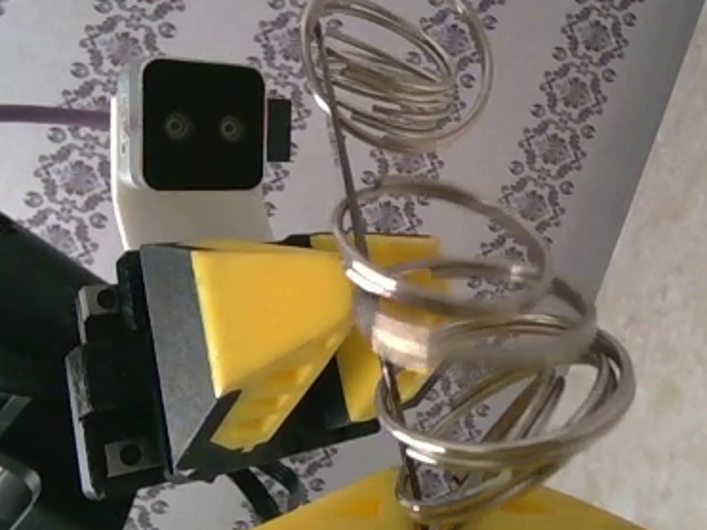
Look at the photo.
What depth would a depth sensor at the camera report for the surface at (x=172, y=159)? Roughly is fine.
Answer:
24cm.
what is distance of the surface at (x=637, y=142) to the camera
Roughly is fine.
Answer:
73cm.
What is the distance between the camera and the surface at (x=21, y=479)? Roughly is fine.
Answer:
31cm.
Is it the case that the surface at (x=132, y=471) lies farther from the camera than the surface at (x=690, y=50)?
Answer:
No.
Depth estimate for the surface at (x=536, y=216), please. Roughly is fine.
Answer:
73cm.
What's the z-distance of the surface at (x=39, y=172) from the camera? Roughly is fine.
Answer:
65cm.
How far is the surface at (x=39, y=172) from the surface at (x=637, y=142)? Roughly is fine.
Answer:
55cm.
